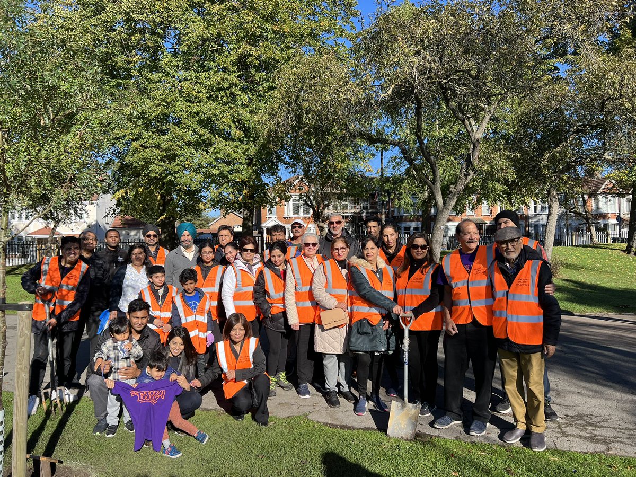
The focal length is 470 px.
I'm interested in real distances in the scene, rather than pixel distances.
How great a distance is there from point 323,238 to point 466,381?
284 cm

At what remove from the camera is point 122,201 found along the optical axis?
20.9 metres

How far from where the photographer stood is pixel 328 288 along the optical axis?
17.5 feet

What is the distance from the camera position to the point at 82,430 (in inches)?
183

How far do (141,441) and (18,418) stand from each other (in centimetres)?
128

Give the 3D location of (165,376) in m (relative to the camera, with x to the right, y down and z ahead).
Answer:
(-1.49, 1.35, 4.62)

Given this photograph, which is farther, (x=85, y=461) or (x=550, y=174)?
(x=550, y=174)

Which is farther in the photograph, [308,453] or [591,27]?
[591,27]

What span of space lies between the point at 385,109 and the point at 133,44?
11153 mm

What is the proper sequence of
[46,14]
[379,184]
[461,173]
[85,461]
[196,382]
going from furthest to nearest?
[379,184]
[461,173]
[46,14]
[196,382]
[85,461]

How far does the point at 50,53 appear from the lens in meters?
5.34

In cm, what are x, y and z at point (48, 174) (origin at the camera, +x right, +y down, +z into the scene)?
(-305, -72, 534)

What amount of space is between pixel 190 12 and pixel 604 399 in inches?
716

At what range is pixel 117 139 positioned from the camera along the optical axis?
56.4ft

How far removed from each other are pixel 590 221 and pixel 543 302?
3387 cm

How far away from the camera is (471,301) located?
4531mm

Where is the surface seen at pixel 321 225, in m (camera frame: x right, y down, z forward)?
(0.19, -0.71, 25.73)

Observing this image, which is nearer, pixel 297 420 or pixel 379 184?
pixel 297 420

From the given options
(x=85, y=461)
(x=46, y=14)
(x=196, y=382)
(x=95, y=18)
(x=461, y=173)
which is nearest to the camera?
(x=85, y=461)

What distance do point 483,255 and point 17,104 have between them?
5045mm

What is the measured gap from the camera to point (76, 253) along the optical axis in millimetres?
5742

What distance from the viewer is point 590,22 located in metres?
11.7

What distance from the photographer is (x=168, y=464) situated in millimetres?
4004
